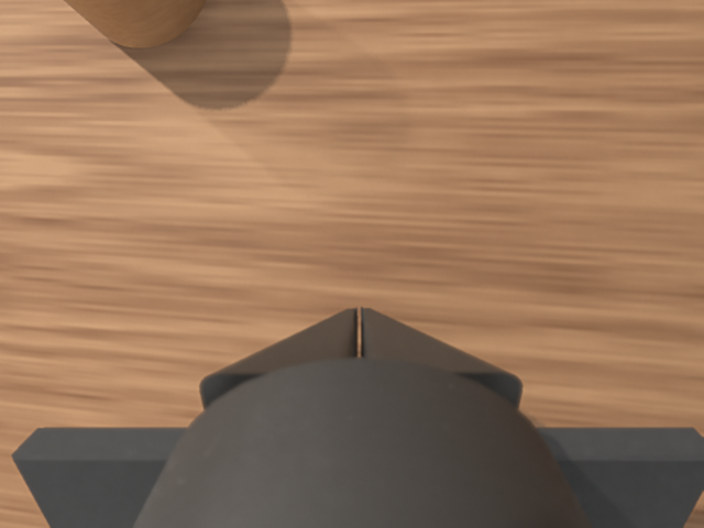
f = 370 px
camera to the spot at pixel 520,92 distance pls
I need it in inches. 4.3 inches
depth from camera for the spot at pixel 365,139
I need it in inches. 4.5 inches
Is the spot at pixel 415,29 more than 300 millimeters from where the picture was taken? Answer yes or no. No
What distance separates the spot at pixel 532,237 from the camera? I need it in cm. 10.7 centimeters
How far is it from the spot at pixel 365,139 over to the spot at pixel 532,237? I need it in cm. 5.7 centimeters
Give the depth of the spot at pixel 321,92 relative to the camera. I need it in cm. 11.6 centimeters
